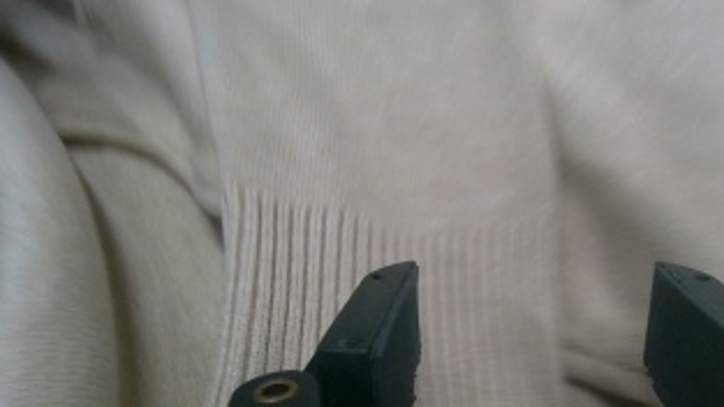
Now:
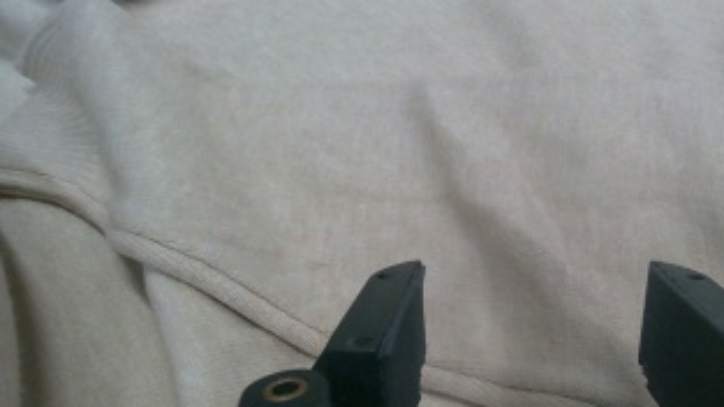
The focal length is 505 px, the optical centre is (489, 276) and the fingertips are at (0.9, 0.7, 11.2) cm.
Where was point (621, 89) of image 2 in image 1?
out of view
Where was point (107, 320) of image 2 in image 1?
[195, 276]
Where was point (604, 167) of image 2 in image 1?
out of view
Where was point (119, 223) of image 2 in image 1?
[205, 178]
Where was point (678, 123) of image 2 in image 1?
out of view
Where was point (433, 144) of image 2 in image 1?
[542, 87]
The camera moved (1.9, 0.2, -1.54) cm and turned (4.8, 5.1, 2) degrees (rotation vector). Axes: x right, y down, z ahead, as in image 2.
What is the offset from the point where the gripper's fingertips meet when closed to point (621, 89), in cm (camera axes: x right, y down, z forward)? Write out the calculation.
In image 1: out of view, so can't triangulate
Depth by eye ≈ 19.1 cm
Right of the camera = (x − centre x) × depth ÷ focal length = (621 − 489) × 19.1 ÷ 505 = 5.0 cm
Down from the camera = (y − centre y) × depth ÷ focal length = (89 − 276) × 19.1 ÷ 505 = -7.1 cm
From the fingertips = (right, down, depth) − fingertips = (5.0, -7.1, 19.1) − (0.9, 0.7, 11.2) = (4.1, -7.8, 7.9) cm
Between the fingers? no
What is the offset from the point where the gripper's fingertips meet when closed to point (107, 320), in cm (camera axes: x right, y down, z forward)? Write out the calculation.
In image 1: (195, 276)
Lens distortion: small, but there's too little parallax to triangulate reliably
Depth by eye ≈ 15.7 cm
Right of the camera = (x − centre x) × depth ÷ focal length = (107 − 489) × 15.7 ÷ 505 = -11.9 cm
Down from the camera = (y − centre y) × depth ÷ focal length = (320 − 276) × 15.7 ÷ 505 = 1.4 cm
From the fingertips = (right, down, depth) − fingertips = (-11.9, 1.4, 15.7) − (0.9, 0.7, 11.2) = (-12.8, 0.7, 4.5) cm
Between the fingers? no
